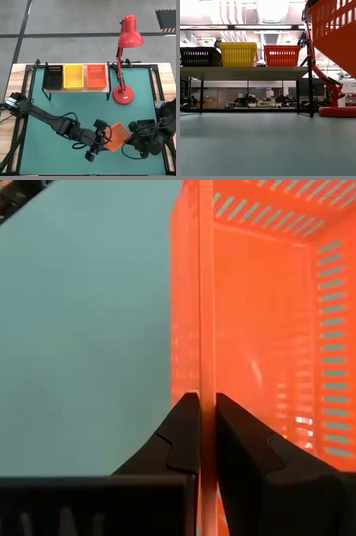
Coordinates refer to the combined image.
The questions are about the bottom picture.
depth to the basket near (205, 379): 10.0 cm
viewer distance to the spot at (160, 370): 24.2 cm
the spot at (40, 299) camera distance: 23.1 cm
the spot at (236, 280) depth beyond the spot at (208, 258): 6.8 cm
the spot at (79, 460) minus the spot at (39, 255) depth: -4.9 cm
